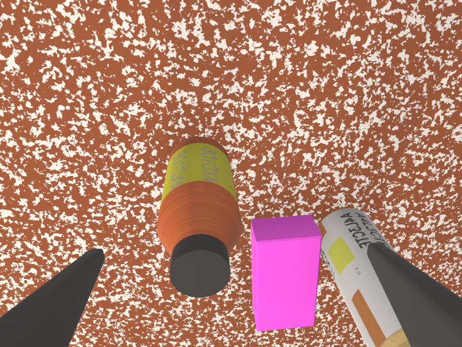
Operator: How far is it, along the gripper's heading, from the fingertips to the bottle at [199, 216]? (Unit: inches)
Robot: 3.0 inches from the fingertips.
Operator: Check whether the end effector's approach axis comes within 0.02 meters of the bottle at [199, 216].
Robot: no
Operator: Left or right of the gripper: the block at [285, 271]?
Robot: I'm going with right.
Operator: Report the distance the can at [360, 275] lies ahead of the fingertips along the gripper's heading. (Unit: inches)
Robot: 4.5 inches more.
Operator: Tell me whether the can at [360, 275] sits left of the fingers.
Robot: no
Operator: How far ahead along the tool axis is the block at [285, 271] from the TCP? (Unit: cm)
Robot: 16.0 centimeters ahead.
